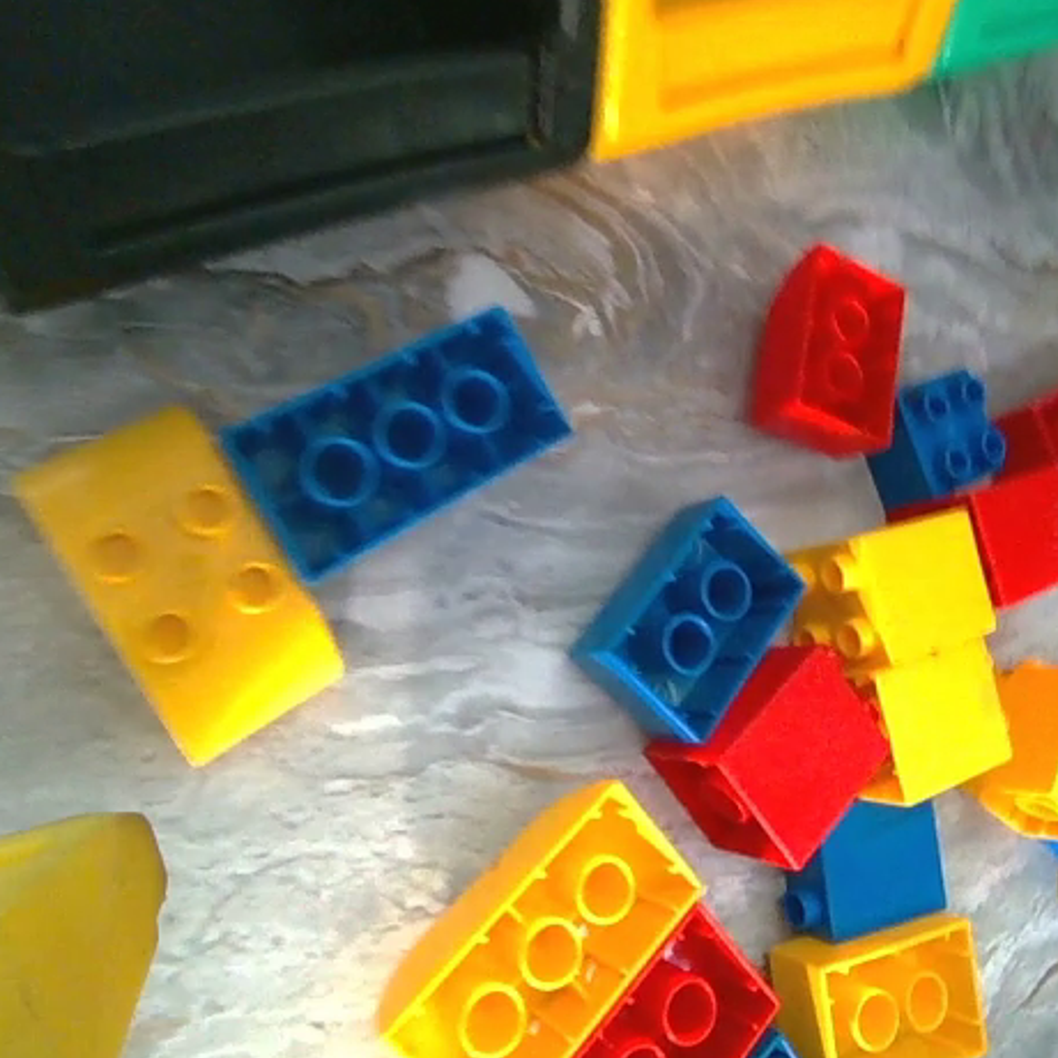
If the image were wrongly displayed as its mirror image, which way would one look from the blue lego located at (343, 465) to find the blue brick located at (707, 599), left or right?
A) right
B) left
B
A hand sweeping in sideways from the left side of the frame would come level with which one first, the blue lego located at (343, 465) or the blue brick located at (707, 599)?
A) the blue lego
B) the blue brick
A
